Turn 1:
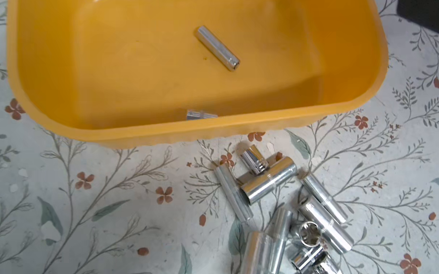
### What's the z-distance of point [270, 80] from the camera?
8.8 in.

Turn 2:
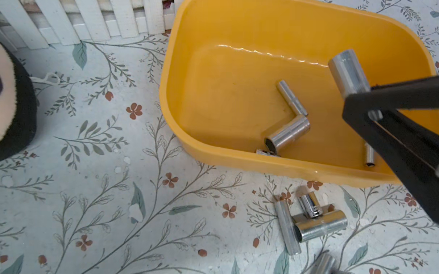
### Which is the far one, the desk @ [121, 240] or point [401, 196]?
Point [401, 196].

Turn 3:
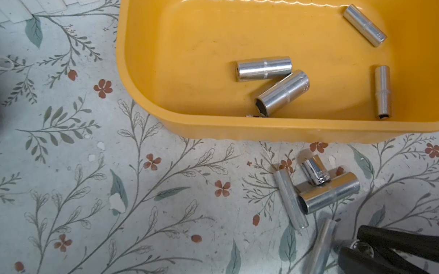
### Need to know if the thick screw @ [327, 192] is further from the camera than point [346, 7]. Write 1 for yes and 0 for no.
0

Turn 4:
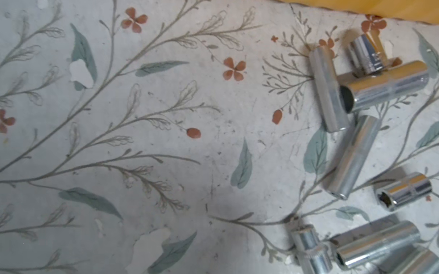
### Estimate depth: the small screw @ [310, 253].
5.0 in.

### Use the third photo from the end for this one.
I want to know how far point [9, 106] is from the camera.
6.9 in.

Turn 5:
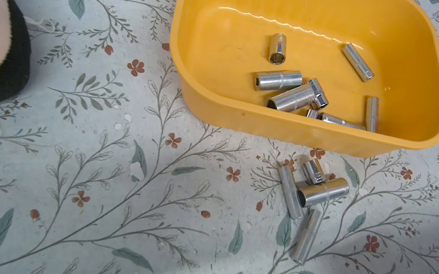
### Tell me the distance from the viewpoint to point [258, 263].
7.9 in.

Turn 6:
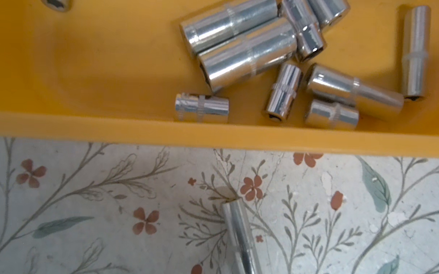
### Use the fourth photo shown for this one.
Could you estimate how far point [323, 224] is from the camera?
5.3 in.

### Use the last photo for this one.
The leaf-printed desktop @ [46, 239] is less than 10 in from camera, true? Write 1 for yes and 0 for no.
1

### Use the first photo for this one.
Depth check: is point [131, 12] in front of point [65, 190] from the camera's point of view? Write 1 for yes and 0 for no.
0

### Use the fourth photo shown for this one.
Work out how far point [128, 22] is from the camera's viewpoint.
5.7 in.

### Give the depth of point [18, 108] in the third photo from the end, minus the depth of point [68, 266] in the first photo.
-1.5 in.

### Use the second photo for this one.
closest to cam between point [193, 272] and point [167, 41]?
Point [193, 272].

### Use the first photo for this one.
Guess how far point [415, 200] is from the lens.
8.2 in.

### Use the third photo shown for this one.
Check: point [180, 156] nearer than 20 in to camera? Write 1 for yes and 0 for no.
1

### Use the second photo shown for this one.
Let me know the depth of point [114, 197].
8.8 in.

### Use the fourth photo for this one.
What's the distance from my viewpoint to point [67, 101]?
5.4 in.

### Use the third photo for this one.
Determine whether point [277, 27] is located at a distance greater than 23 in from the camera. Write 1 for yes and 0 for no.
0

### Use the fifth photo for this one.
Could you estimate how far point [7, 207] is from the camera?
7.4 in.

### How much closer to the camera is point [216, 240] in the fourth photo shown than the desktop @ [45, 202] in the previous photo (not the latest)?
2.4 in.

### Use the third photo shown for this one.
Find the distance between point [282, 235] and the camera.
7.4 in.

